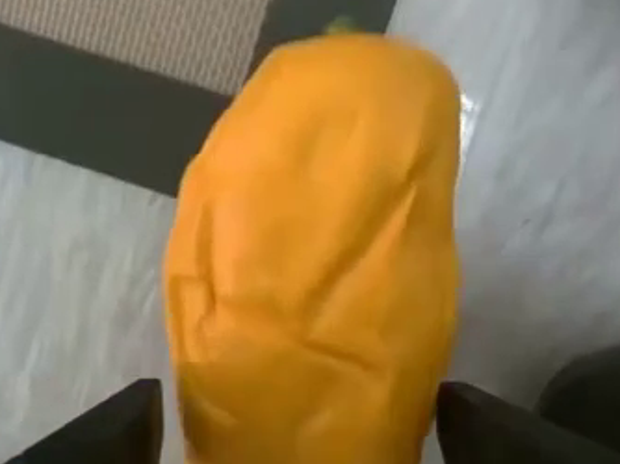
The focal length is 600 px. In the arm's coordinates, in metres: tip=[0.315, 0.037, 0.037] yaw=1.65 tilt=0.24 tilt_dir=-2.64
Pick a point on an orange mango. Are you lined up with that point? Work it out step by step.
Orange mango: pixel (320, 314)
Spot straight below the gripper: (303, 405)
Gap right in the image: about 0.003 m
Gap up in the image: about 0.019 m
Image right, in the arm's axes = (cos(yaw), sin(yaw)) = (cos(1.65), sin(1.65)) = (-0.079, 0.997)
Image up, in the arm's axes = (-sin(yaw), cos(yaw)) = (-0.997, -0.079)
Move = gap right * image right + gap up * image up = 0.003 * (-0.079, 0.997) + 0.019 * (-0.997, -0.079) = (-0.019, 0.001) m
Target = tip + move = (0.315, 0.037) + (-0.019, 0.001) = (0.296, 0.038) m
Distance to move = sqrt((-0.019)^2 + 0.001^2) = 0.019 m
Lined up (within 0.02 m)? 0.019 < 0.02, so yes
